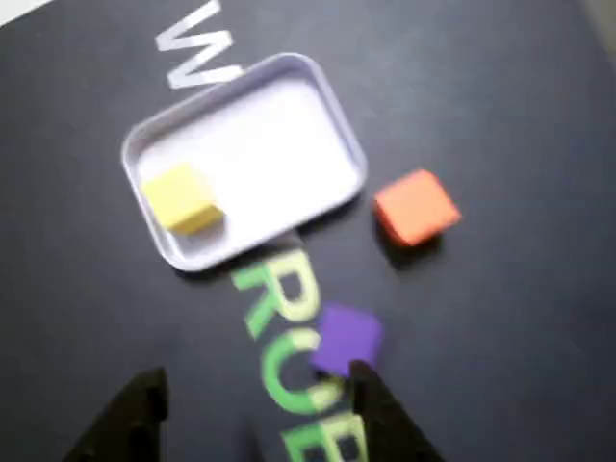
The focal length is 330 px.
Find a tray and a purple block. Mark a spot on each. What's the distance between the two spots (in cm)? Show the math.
Tray: at (332, 206), depth ≈ 17.8 cm
Purple block: at (346, 337), depth ≈ 16.0 cm
Offset in the image plane ≈ 6.5 cm
Depth offset = 17.8 - 16.0 = 1.8 cm
Distance = √(offset in the image plane² + depth offset²) = √(6.5² + 1.8²) = 6.7 cm
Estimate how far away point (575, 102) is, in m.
0.185
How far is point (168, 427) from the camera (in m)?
0.184
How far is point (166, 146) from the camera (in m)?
0.188
